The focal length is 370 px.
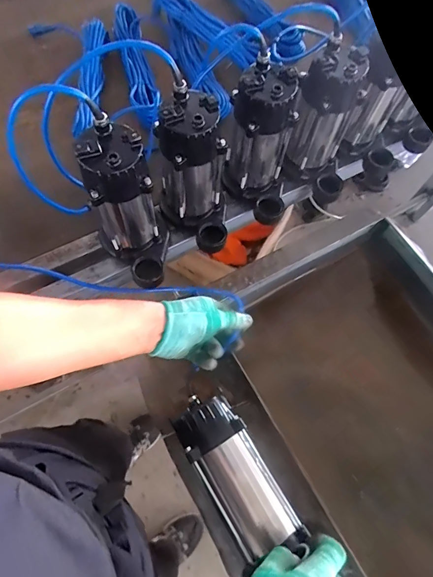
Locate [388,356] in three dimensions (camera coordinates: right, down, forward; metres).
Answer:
(0.371, 0.146, 0.791)

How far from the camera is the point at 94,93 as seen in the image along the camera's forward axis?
75.8 cm

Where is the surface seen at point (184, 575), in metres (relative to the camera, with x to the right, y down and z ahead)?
(-0.098, 0.872, 1.116)

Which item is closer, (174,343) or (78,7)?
(174,343)

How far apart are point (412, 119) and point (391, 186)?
99.1cm

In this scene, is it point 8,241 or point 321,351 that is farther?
point 321,351

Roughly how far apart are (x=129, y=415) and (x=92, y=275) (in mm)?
845

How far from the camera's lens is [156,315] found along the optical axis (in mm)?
439

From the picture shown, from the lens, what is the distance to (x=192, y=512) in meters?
1.179

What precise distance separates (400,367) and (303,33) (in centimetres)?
77.4

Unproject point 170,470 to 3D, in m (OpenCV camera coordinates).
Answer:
(-0.159, 0.628, 1.270)

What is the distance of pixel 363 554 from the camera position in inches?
25.89

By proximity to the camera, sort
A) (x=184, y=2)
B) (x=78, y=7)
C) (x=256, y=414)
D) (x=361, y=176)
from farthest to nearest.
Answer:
(x=361, y=176) → (x=78, y=7) → (x=184, y=2) → (x=256, y=414)

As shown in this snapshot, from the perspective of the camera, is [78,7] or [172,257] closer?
[172,257]

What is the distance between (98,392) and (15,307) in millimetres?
1086

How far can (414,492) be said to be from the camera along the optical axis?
26.92 inches

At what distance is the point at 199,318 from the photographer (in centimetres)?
46.0

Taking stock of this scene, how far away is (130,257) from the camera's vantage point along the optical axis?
0.655 meters

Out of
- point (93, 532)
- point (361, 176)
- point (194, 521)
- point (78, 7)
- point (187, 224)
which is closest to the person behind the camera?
point (93, 532)

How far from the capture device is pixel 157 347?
0.455 m

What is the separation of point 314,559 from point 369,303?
0.565 m

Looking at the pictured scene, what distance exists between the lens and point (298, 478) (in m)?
0.545

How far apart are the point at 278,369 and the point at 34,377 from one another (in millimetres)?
616
